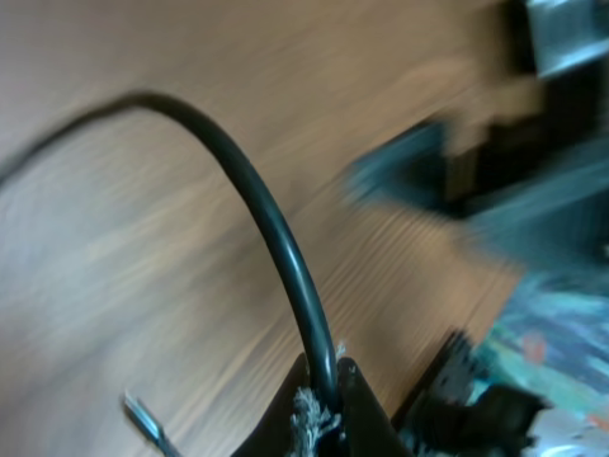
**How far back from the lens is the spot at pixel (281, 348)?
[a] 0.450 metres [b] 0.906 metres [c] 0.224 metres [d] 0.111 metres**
[a] 0.450 metres

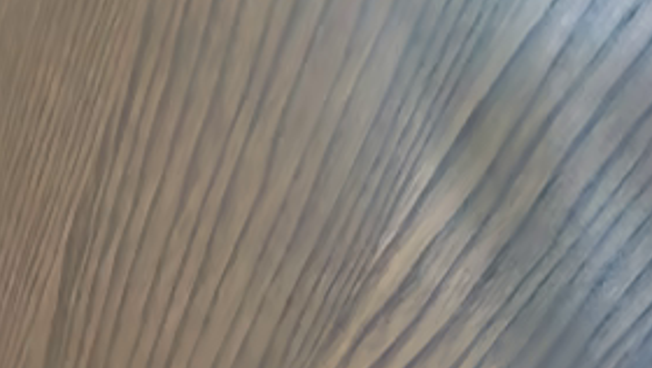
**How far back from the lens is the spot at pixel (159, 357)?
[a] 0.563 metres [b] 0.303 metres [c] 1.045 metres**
[b] 0.303 metres

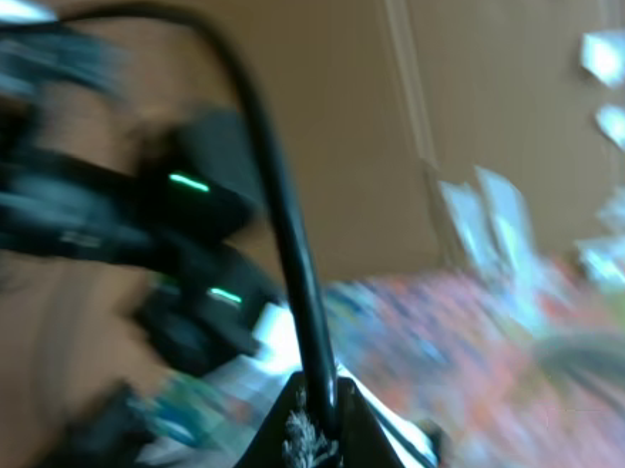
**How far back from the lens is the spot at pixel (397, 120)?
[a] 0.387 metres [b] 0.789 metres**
[b] 0.789 metres

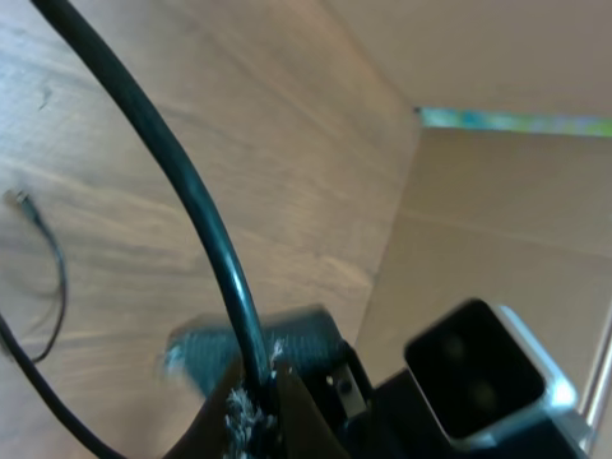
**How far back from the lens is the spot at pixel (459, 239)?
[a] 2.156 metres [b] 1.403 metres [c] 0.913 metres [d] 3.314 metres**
[c] 0.913 metres

